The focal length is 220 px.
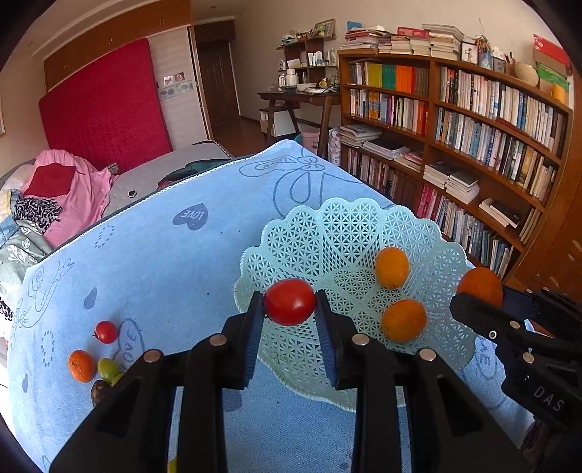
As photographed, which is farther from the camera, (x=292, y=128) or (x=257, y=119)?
(x=257, y=119)

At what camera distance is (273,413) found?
0.14 meters

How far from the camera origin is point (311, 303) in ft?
0.36

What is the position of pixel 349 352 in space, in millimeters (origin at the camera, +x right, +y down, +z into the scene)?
(21, 40, 70)

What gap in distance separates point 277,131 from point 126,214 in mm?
2628

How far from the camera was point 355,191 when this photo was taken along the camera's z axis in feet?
1.18

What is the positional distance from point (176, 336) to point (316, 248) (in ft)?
0.59

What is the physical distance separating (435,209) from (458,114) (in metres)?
0.65

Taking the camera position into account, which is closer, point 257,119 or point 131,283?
point 131,283

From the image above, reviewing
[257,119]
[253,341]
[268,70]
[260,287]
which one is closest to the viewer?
[253,341]

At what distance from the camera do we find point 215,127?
4.18 meters

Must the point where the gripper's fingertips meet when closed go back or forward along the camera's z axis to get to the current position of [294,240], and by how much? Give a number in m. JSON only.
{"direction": "forward", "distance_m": 0.107}

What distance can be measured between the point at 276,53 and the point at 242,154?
5.268 feet

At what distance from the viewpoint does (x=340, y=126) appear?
1617 mm

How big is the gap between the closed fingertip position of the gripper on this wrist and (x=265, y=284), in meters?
0.07

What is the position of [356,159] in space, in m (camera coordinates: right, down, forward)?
(0.575, -0.688, 1.751)

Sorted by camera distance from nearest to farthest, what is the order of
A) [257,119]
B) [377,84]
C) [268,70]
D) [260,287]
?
1. [260,287]
2. [377,84]
3. [268,70]
4. [257,119]

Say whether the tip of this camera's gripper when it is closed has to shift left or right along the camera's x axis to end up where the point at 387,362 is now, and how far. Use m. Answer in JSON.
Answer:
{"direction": "right", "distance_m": 0.033}

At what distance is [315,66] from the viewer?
1.66m

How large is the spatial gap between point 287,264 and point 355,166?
5.948ft

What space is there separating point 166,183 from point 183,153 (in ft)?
3.82

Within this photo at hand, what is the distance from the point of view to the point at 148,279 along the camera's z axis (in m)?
0.26

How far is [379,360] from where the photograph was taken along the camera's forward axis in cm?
6.2

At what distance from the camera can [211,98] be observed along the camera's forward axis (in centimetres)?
417.0

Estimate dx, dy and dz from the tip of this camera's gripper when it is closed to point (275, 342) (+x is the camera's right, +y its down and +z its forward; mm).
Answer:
(-10, 42, 25)

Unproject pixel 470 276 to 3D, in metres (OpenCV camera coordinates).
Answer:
(0.117, 0.023, 0.107)
